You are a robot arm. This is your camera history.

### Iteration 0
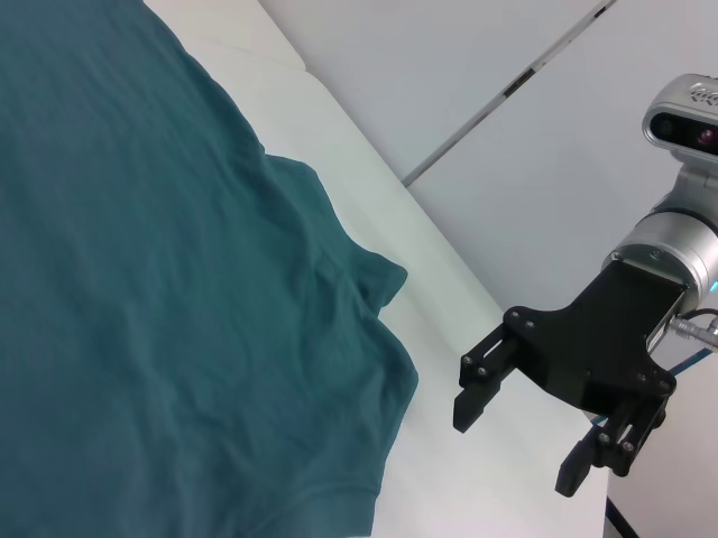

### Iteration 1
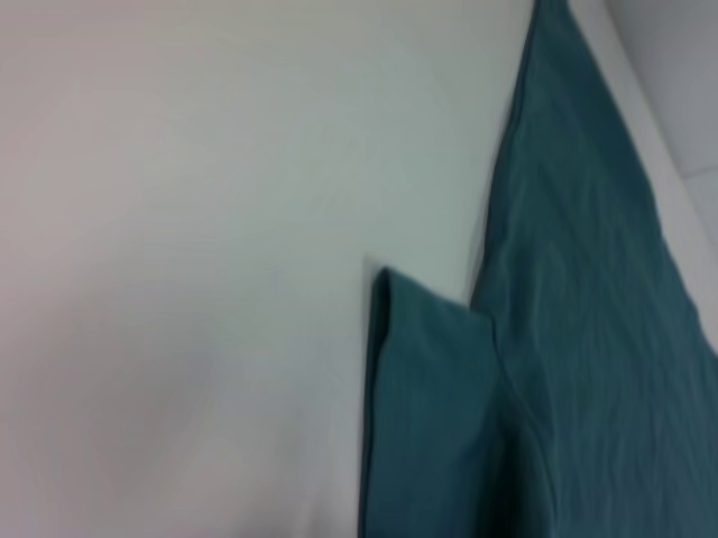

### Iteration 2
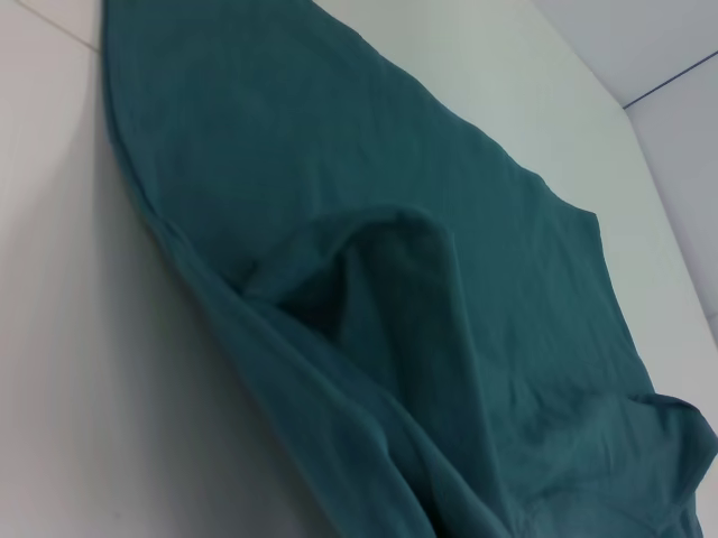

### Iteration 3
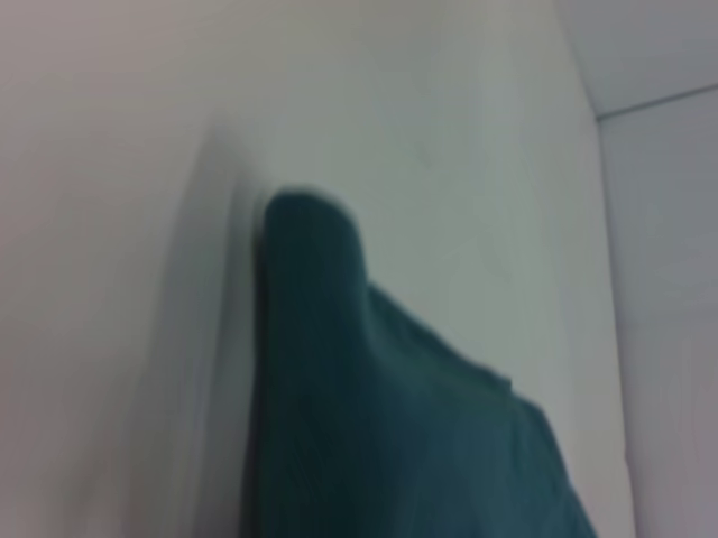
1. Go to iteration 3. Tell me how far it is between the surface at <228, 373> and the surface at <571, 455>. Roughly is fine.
roughly 46 centimeters
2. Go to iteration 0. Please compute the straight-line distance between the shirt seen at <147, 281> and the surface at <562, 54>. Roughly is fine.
Around 58 centimeters, point to point.
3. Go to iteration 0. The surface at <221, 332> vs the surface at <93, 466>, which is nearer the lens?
I'd say the surface at <93, 466>.
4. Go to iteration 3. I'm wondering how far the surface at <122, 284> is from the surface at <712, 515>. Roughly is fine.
Somewhere around 80 centimeters.
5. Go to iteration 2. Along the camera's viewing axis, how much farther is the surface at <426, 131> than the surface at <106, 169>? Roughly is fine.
It's 24 centimeters farther away.
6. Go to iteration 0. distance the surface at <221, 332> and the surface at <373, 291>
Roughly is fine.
Around 19 centimeters, point to point.
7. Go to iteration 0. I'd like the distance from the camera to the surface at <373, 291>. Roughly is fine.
About 54 centimeters.
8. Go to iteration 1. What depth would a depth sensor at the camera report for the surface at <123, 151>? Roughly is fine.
17 centimeters, roughly.
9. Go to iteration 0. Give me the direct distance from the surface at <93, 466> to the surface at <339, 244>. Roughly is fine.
Around 32 centimeters.
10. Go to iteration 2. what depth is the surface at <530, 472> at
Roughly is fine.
It's roughly 39 centimeters from the lens.
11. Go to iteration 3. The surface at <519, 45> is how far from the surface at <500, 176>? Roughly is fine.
Straight line: 23 centimeters.
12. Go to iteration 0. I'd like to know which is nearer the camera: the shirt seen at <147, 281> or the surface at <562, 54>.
The shirt seen at <147, 281>, it seems.
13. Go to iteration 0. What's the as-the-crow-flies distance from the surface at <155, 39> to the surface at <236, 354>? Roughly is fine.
Best guess: 31 centimeters.
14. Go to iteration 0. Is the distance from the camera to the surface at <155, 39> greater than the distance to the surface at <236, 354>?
Yes.
